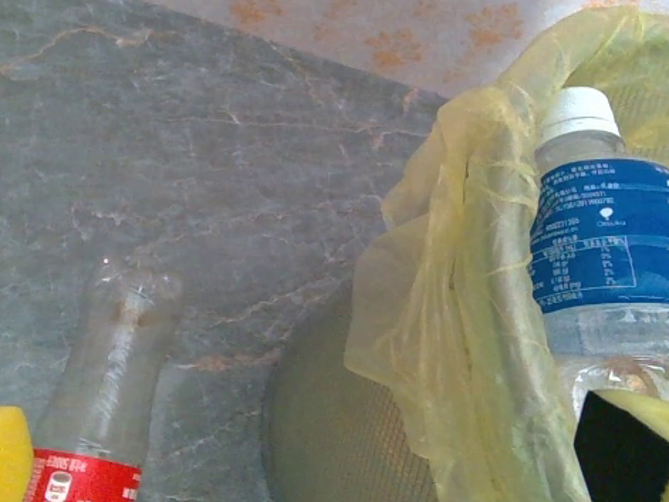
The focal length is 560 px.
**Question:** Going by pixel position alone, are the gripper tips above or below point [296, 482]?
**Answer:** above

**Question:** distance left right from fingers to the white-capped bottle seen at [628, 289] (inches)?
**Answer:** right 3.7 inches

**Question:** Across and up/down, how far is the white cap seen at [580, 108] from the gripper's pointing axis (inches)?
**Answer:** right 3.8 inches; up 0.8 inches

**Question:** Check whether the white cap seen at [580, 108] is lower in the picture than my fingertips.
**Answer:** no

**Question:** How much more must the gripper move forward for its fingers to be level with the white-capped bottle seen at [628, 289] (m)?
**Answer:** 0.065 meters

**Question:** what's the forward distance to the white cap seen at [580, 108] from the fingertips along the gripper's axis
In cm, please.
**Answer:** 12.4 centimeters

